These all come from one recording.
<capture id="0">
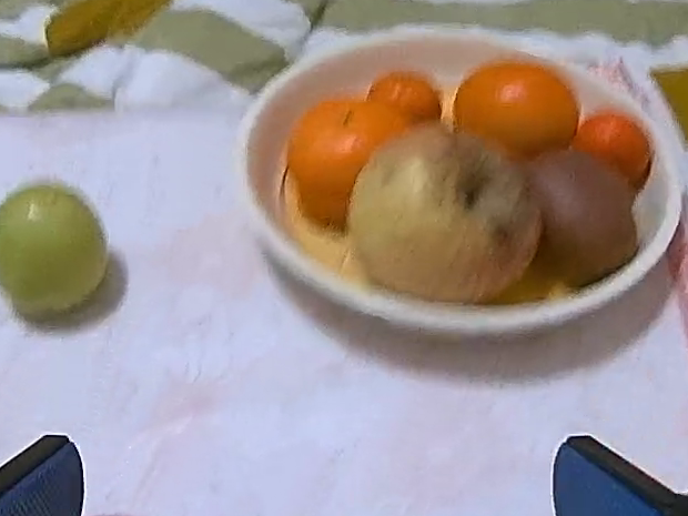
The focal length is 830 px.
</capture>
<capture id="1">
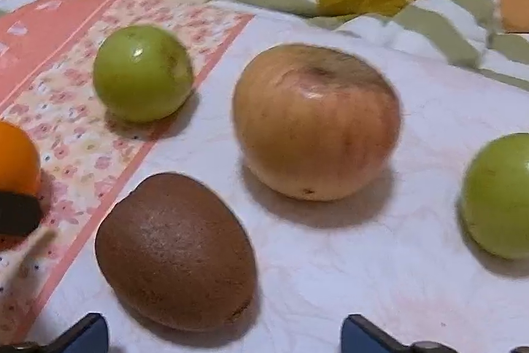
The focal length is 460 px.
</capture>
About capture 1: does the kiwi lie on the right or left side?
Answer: left
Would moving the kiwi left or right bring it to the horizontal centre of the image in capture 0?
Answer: left
